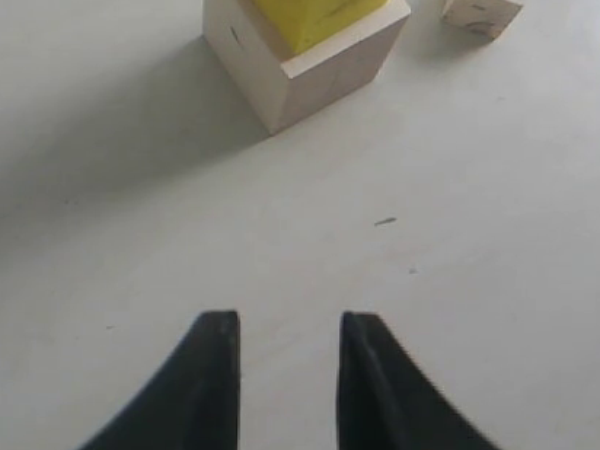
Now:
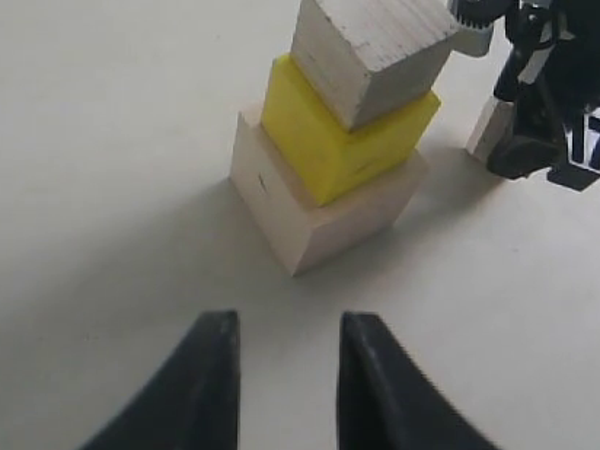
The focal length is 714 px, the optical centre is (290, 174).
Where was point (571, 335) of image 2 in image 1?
[557, 180]
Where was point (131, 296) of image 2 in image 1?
[108, 160]
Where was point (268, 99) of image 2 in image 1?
out of view
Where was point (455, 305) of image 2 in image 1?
[439, 155]
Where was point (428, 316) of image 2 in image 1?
[413, 168]
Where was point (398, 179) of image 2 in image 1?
[378, 23]
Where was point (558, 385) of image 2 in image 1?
[542, 228]
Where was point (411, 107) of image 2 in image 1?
out of view
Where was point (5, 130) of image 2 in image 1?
out of view
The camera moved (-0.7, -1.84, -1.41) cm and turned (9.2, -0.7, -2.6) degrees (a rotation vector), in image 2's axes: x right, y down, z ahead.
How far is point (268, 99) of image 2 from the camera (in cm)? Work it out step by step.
Same point in image 1: out of view, so can't triangulate
Depth by eye ≈ 36.5 cm
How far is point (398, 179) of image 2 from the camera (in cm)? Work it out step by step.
Same point in image 1: (378, 23)
Lens distortion: small
Corrected for the turn = (378, 23) rotated by (-9.2, 0.7, 2.6) degrees = (389, 144)
Disparity in y = 144 − 179 = -35 px
Pixels from centre = 144 − 174 = -30 px
Depth = (focal length × move down − pixels from centre × move ahead) / disparity = (714 × (-1.84) − (-30) × (-1.41)) / (-35) = (-1313.76 − 42.3) / (-35) = -1356.06 / (-35) = 38.7 cm
